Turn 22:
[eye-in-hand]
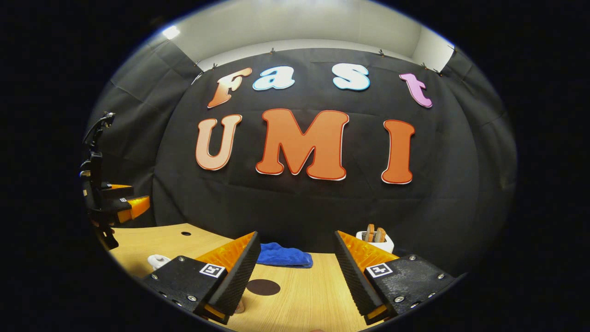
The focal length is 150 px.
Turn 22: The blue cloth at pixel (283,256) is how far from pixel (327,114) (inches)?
26.6
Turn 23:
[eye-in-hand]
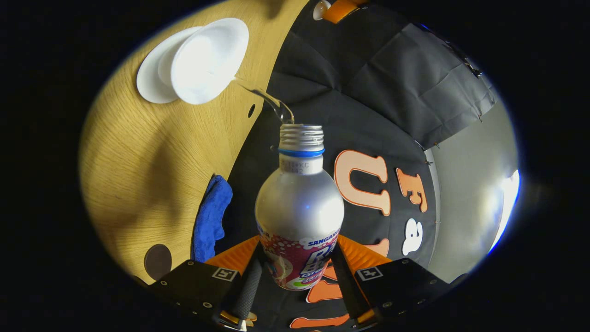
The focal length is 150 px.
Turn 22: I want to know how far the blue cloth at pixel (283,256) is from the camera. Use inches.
18.7
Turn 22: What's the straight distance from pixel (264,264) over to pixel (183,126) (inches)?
39.0
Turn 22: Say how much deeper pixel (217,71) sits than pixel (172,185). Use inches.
6.0
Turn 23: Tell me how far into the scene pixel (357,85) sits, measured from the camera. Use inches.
24.2
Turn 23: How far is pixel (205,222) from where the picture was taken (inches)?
11.6
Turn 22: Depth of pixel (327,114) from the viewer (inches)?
23.1
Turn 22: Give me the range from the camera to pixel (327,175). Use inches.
21.7
